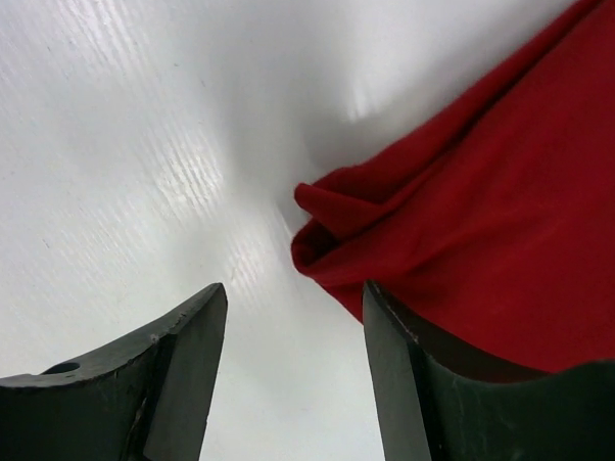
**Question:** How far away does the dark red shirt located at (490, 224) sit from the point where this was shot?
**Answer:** Around 6.7 in

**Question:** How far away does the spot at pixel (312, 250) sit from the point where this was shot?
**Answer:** Around 7.1 in

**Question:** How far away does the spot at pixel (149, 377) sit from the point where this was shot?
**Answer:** Around 3.1 in

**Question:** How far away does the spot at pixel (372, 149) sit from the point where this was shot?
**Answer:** Around 6.9 in

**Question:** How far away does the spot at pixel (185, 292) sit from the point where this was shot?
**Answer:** Around 8.1 in

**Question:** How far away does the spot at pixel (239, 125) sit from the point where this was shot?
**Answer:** Around 6.6 in

